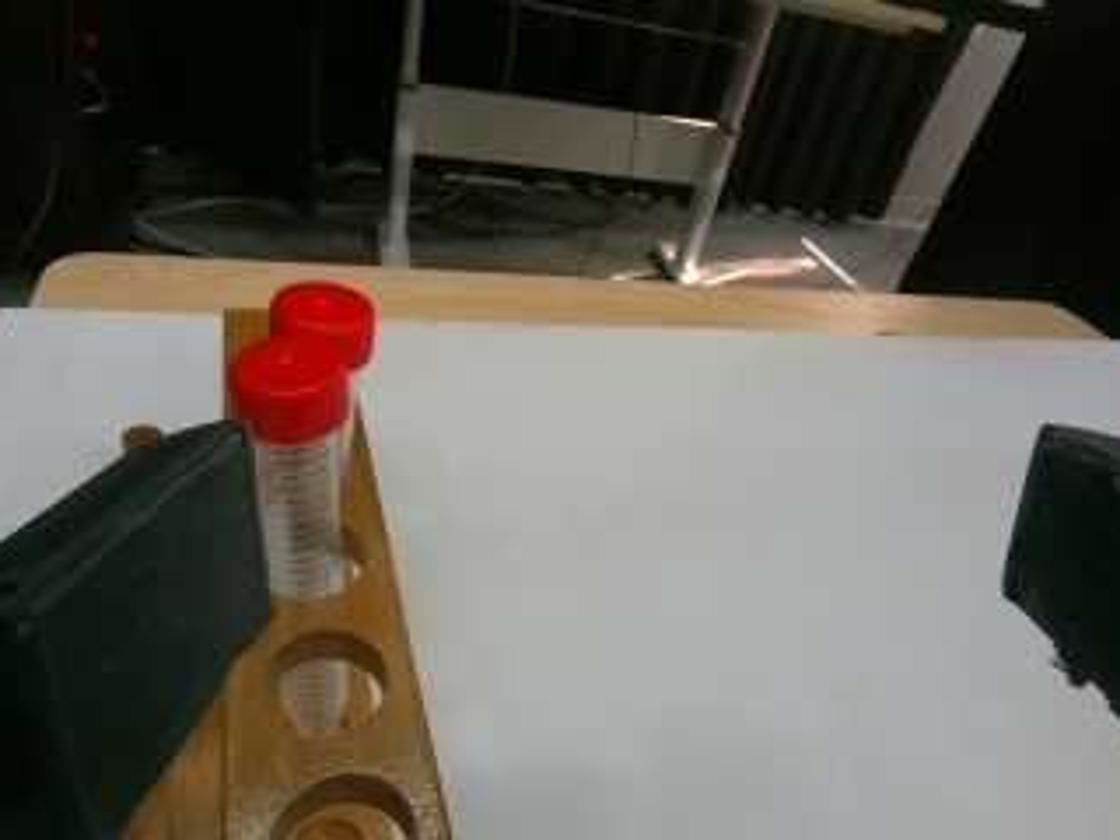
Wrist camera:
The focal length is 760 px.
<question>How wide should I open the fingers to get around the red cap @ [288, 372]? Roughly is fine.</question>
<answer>Looks like 19 mm.</answer>
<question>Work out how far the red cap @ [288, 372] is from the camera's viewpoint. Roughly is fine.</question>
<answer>Looks like 134 mm.</answer>
